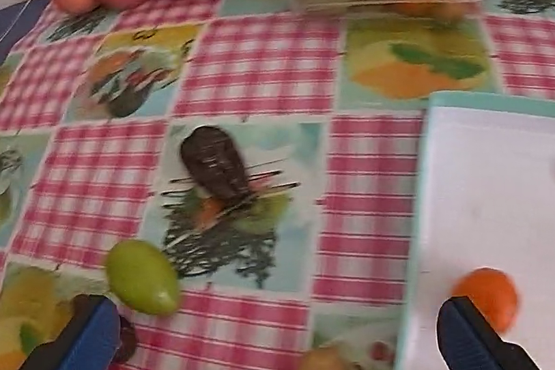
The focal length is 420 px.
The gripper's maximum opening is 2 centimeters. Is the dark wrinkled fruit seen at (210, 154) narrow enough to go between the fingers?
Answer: no
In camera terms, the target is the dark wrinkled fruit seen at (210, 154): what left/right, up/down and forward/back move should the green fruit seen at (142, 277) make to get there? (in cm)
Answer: right 3.4 centimeters, up 7.0 centimeters, forward 3.4 centimeters
